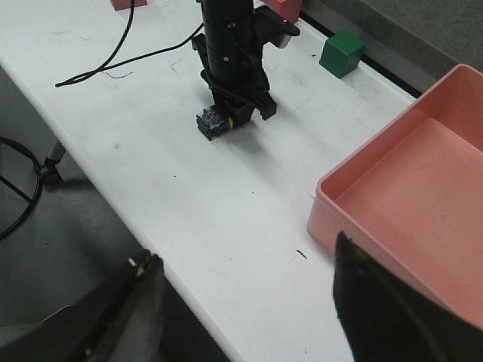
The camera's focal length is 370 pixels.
For alignment with the pink bin located at (404, 196), the direction of travel is right.
Looking down the gripper's axis, the fingertips are behind the pink bin located at (404, 196) by 35.9 cm.
